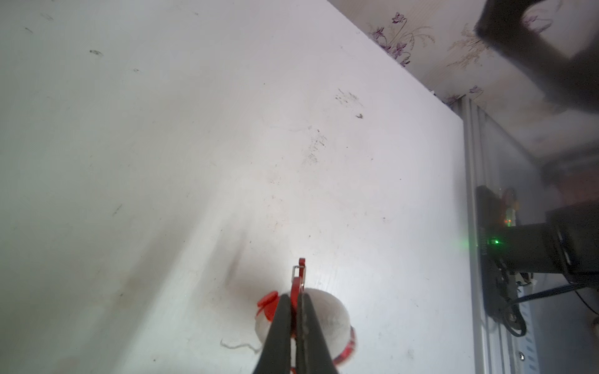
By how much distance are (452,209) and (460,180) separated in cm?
6.9

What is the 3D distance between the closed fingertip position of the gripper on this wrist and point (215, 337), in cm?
9.8

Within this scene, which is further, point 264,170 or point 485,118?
point 485,118

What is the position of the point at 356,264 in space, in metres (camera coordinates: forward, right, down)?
(0.223, 0.065, 0.079)

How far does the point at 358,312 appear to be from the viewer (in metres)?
0.21

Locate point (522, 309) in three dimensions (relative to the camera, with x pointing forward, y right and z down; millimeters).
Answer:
(329, 356, 184)

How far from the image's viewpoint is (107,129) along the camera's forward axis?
16.1 cm

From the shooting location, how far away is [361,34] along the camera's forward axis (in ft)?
1.18

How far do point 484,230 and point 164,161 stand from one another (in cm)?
45.3

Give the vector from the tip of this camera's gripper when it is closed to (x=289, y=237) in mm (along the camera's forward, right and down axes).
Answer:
(103, -7, -4)

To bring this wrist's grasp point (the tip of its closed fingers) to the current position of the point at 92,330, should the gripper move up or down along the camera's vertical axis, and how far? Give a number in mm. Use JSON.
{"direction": "down", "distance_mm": 33}

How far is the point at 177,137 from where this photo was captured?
0.18 metres

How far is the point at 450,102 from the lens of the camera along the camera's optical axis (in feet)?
1.65

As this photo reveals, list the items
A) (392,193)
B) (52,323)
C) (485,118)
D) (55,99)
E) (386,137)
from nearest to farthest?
(52,323) → (55,99) → (392,193) → (386,137) → (485,118)

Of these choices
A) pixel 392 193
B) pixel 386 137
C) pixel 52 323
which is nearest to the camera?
pixel 52 323

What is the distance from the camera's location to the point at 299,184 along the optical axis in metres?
0.22

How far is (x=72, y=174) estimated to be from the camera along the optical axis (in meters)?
0.14

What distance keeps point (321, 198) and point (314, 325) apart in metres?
0.16

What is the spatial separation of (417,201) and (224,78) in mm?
288

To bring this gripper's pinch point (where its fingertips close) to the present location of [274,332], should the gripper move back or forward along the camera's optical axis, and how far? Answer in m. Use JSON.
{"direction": "back", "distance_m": 0.024}

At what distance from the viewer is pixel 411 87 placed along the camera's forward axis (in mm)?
384

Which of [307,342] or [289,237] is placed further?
[289,237]

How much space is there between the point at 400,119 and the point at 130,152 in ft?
1.15

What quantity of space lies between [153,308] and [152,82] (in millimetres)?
172

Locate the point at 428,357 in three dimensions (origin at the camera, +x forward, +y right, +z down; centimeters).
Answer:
(23.0, 14.6, 17.8)

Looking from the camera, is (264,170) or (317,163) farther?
(317,163)

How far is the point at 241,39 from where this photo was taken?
242mm
